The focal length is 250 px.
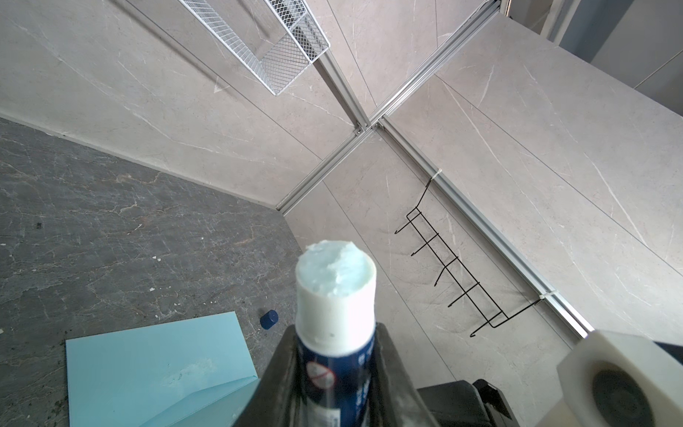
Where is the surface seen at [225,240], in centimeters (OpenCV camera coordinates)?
(-25.9, 5.4, 54.9)

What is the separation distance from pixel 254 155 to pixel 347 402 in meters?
0.68

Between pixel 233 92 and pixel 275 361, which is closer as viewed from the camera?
pixel 275 361

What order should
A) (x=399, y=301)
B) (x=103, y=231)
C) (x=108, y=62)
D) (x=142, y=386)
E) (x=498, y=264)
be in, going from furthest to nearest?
(x=399, y=301) > (x=498, y=264) > (x=108, y=62) > (x=103, y=231) > (x=142, y=386)

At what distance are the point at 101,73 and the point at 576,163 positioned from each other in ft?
3.27

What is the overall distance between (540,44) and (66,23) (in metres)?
1.04

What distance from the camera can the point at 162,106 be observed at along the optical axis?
17.98 inches

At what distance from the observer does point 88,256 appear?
31.2 cm

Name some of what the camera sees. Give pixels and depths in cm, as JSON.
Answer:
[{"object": "envelope", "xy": [155, 374], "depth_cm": 29.6}, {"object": "small blue cap", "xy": [269, 319], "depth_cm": 47.8}]

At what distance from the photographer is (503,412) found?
0.15 m

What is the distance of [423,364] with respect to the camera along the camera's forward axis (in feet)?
2.25

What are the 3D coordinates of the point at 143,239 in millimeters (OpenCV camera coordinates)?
(-314, 37, 387)

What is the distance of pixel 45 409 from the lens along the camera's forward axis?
8.61 inches

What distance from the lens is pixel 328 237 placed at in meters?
0.86

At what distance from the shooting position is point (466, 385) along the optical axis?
141 millimetres

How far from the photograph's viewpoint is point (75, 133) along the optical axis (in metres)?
0.41

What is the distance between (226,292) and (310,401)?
439 millimetres

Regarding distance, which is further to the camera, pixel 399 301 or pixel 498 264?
pixel 399 301
